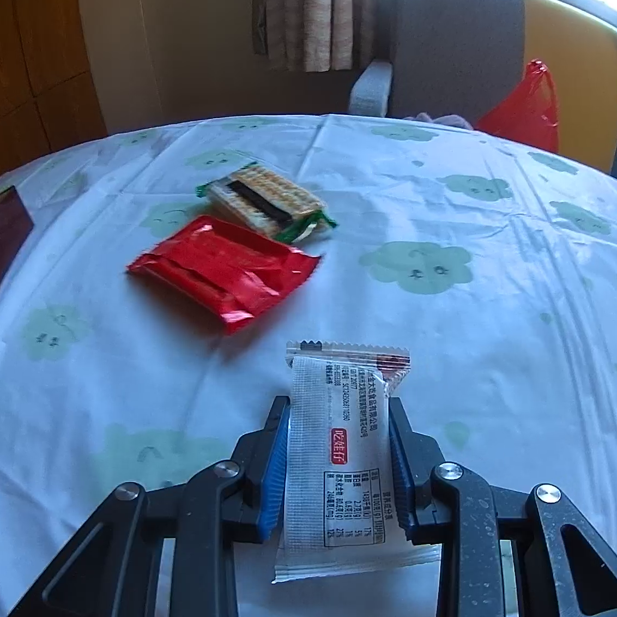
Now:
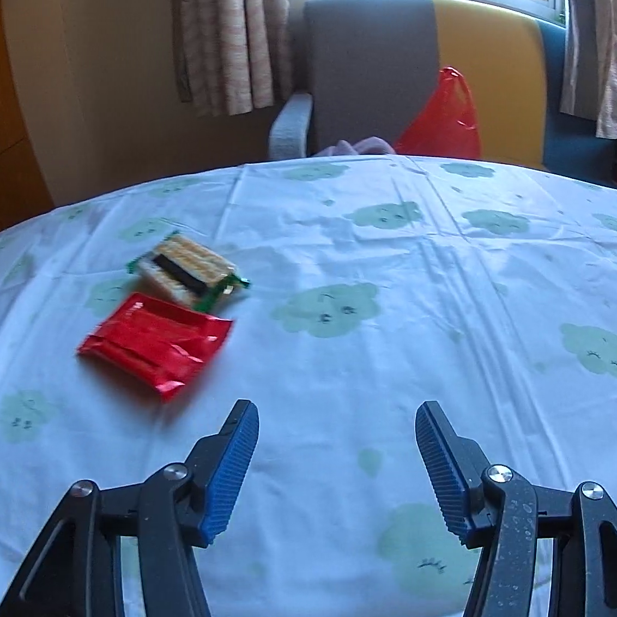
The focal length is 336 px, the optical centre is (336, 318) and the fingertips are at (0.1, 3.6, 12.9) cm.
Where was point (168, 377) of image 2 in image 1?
[236, 306]
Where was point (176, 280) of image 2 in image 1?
[255, 207]
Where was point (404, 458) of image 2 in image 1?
[492, 436]
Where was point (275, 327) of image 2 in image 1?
[362, 273]
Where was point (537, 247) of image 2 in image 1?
out of view
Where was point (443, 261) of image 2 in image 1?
[534, 243]
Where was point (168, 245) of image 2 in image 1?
[246, 173]
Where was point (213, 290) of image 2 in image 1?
[297, 223]
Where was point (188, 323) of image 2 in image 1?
[266, 252]
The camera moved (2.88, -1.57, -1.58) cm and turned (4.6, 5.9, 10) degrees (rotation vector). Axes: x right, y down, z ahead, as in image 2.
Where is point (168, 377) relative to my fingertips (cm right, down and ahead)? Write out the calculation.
In image 1: (236, 306)
Lens distortion: too large to triangulate
Estimated depth ≈ 16.1 cm
Right of the camera ≈ -9.0 cm
Down from the camera ≈ 3.2 cm
Offset = (right, down, depth) − fingertips = (-9.0, 3.2, 16.1) − (0.1, 3.6, 12.9) = (-9.1, -0.4, 3.2) cm
If I closed now, would that point be between the fingertips? no
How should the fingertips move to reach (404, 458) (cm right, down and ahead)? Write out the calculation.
In image 1: (492, 436)
Lens distortion: too large to triangulate
Estimated depth ≈ 14.0 cm
Right of the camera ≈ 3.1 cm
Down from the camera ≈ 6.3 cm
Offset = (right, down, depth) − fingertips = (3.1, 6.3, 14.0) − (0.1, 3.6, 12.9) = (3.0, 2.7, 1.1) cm
If I closed now, would that point be between the fingertips? no
